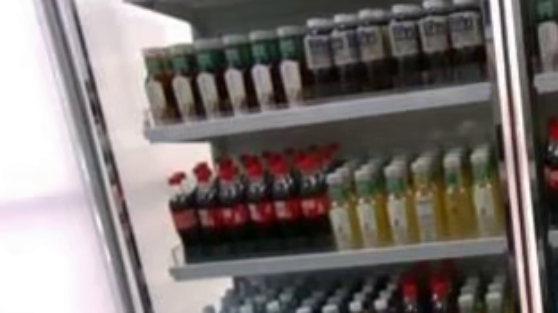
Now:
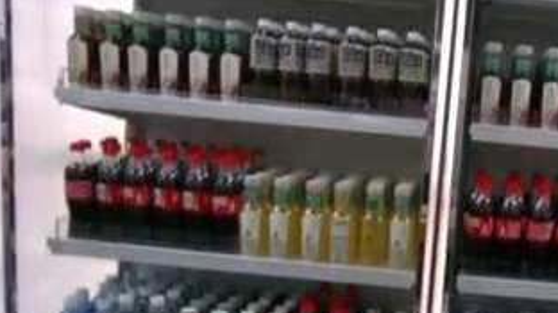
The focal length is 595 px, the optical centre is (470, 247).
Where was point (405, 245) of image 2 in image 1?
[491, 211]
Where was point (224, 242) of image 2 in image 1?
[321, 241]
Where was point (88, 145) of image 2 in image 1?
[183, 176]
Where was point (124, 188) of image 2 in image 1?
[222, 210]
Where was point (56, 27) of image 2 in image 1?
[132, 74]
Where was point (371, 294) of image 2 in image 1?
[468, 264]
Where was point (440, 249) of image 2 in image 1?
[527, 208]
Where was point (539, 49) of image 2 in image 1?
out of view
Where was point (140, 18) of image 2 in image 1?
[200, 46]
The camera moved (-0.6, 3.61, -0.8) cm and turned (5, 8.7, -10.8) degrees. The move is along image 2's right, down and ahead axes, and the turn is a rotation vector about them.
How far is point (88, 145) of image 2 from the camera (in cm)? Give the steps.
In image 1: (183, 176)
Lens distortion: small
Corrected for the turn = (183, 176) rotated by (-5, -8.7, 10.8) degrees = (82, 159)
Shift in y = 159 - 145 = 14 px
Pixels from centre = 159 - 247 = -88 px
Depth = (focal length × move down - pixels from centre × move ahead) / shift = (595 × 3.61 - (-88) × (-0.8)) / 14 = (2147.95 - 70.4) / 14 = 2077.55 / 14 = 148.4 cm
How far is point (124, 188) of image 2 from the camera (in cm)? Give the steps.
In image 1: (222, 210)
Lens distortion: small
Corrected for the turn = (222, 210) rotated by (-5, -8.7, 10.8) degrees = (118, 203)
Shift in y = 203 - 188 = 15 px
Pixels from centre = 203 - 247 = -44 px
Depth = (focal length × move down - pixels from centre × move ahead) / shift = (595 × 3.61 - (-44) × (-0.8)) / 15 = (2147.95 - 35.2) / 15 = 2112.75 / 15 = 140.8 cm
